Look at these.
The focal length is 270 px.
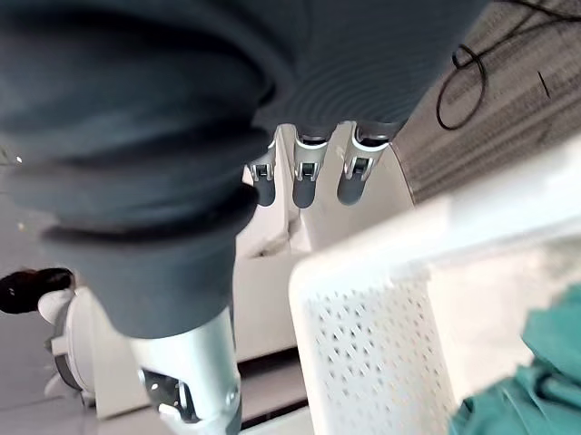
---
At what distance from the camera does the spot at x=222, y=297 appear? 2.5 inches
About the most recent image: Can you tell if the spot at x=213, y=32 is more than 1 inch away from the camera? yes
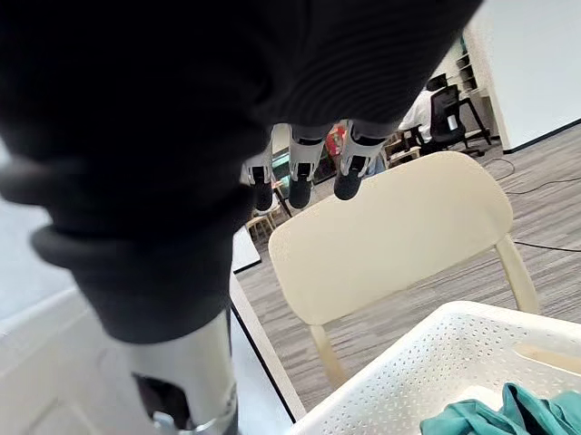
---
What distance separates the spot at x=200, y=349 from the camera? 3.6 inches
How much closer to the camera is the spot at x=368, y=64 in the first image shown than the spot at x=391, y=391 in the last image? 10.8 inches
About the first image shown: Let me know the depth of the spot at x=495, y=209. 4.1 inches
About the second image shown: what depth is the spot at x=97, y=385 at 10.8 inches
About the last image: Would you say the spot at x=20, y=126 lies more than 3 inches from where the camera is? no
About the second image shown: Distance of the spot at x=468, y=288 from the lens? 47.5 inches
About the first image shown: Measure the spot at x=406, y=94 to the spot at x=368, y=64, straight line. 0.8 inches
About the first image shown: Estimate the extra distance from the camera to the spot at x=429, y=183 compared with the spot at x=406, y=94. 25.6 inches
